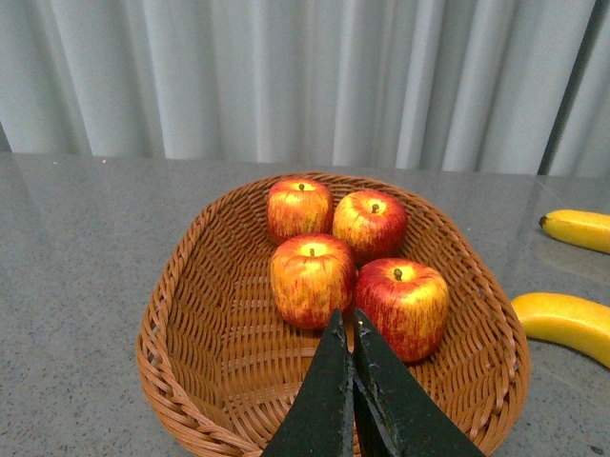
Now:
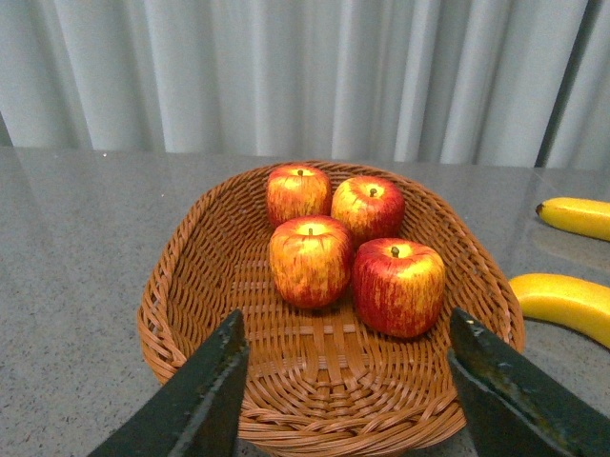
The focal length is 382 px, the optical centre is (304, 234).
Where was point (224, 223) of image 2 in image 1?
[224, 238]
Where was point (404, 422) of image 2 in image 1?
out of view
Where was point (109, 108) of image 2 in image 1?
[108, 114]
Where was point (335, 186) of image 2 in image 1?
[336, 198]
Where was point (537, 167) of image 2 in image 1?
[539, 174]
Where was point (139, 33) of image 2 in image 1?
[138, 39]
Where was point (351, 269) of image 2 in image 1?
[353, 291]
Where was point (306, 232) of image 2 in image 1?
[307, 253]
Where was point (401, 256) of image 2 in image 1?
[404, 279]
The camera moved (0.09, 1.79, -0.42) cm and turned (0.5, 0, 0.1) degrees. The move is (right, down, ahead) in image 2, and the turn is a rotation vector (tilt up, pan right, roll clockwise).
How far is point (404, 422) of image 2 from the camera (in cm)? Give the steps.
Same point in image 1: out of view, so can't triangulate
Estimated depth ≈ 16.5 cm
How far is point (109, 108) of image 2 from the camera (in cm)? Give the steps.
Same point in image 1: (108, 114)
Lens distortion: small
Corrected for the turn = (108, 114) rotated by (-0.5, 0, -0.1) degrees = (108, 118)
Parallax in y = 118 - 108 = 10 px
Pixels from centre = 118 - 234 = -116 px
Depth = (focal length · move down - pixels from centre · move ahead) / parallax = (382 · 1.79 - (-116) · (-0.42)) / 10 = (683.78 - 48.72) / 10 = 635.06 / 10 = 63.5 cm
